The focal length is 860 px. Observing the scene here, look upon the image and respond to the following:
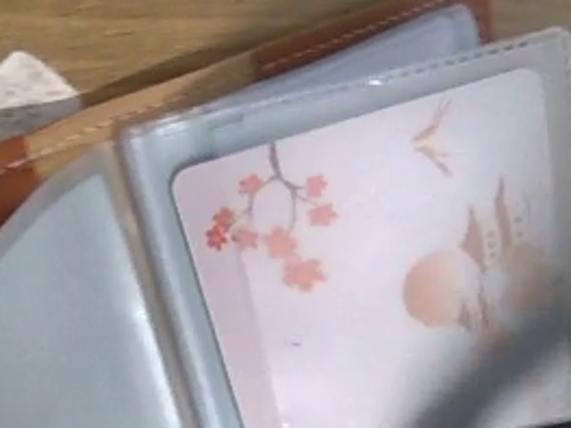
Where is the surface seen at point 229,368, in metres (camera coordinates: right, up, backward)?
(-0.009, -0.024, -0.131)

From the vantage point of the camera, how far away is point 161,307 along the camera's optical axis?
12.7 cm

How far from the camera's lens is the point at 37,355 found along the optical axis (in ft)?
0.34

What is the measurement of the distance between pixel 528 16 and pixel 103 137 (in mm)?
109

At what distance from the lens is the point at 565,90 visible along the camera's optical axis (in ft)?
0.42

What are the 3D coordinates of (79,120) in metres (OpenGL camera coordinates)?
(-0.028, 0.012, -0.115)

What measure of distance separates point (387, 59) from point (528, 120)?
0.03m

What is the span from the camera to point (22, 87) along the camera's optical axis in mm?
111

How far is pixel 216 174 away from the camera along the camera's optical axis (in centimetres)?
12.3

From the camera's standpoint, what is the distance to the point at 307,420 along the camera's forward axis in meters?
0.14

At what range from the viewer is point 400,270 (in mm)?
132

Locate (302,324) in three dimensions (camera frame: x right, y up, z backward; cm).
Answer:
(0.3, -1.7, -13.1)

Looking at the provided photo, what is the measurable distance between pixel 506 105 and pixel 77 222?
63 mm

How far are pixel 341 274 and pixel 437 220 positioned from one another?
1.6 centimetres

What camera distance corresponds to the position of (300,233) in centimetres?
12.7

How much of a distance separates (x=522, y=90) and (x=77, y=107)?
62 mm

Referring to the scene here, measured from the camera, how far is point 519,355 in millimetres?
140
